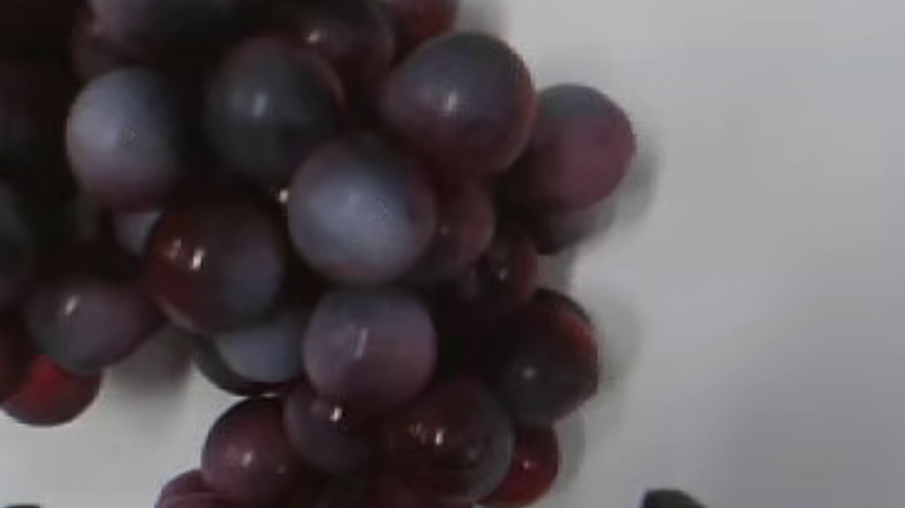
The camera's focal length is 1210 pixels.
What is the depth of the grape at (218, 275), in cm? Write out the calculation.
True span ≈ 1.7 cm
Edges: (194, 202), (236, 329)
Apparent span = √((236 − 194)² + (329 − 202)²) = 134 px
Distance = focal length × true span ÷ apparent span = 1210 × 1.7 ÷ 134 = 15.4 cm
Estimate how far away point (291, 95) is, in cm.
14.5
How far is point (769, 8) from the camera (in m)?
0.197
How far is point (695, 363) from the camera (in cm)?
20.8
